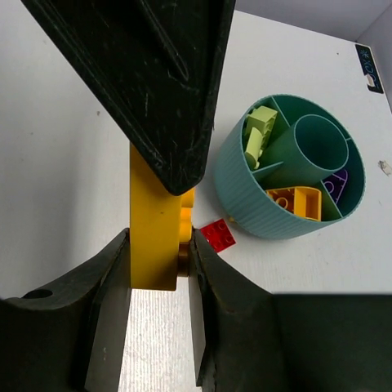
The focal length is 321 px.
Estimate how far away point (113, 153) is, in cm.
37.1
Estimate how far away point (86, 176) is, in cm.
35.1
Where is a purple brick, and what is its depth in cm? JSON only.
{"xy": [336, 184], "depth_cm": 35.4}
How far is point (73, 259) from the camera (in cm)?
31.6
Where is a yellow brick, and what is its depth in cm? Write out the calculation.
Location: (154, 220)
Edges: (130, 217), (191, 217)
Apparent size = 191 - 130 = 61 px
True size ≈ 2.4 cm
Distance from the camera = focal length · true size / apparent size = 321 · 2.4 / 61 = 12.6 cm
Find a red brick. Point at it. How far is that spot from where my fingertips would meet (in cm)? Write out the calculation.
Where the fingertips would meet: pixel (161, 236), depth ≈ 14.9 cm
Red brick: pixel (217, 235), depth ≈ 35.0 cm
Ahead = object depth - fingertip depth = 35.0 - 14.9 = 20.1 cm
Right of the fingertips ≈ 5.3 cm
Down from the fingertips ≈ 2.1 cm
Straight-line distance = √(ahead² + right² + down²) = √(20.1² + 5.3² + 2.1²) = 20.9 cm
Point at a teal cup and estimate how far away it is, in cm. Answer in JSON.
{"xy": [240, 192], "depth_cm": 31.9}
